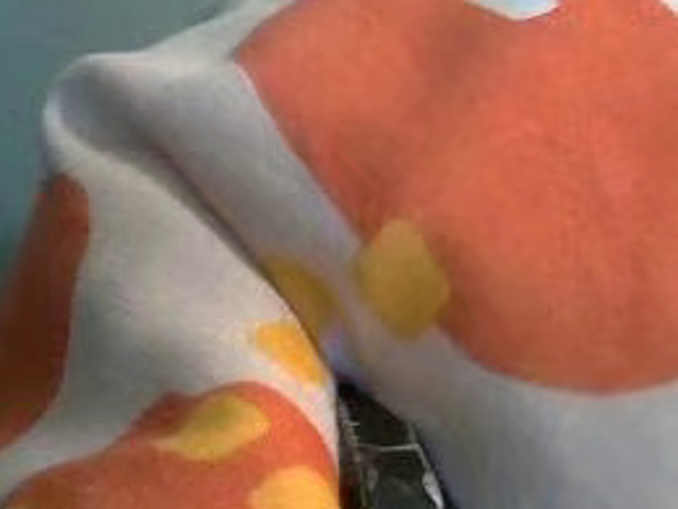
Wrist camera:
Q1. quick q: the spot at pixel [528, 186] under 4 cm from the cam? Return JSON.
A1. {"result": false}

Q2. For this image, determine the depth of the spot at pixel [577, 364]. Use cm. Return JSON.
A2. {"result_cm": 8.5}

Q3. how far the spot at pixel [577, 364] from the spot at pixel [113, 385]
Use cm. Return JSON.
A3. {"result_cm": 4.0}

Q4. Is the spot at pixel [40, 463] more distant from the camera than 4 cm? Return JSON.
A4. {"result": true}

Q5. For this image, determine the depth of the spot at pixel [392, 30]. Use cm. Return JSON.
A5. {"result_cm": 11.1}

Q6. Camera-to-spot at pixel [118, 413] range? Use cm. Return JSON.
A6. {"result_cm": 9.1}

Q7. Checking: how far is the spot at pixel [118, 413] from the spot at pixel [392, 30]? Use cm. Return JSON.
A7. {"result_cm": 4.8}

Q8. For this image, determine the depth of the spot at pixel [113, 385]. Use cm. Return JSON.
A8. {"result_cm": 9.3}

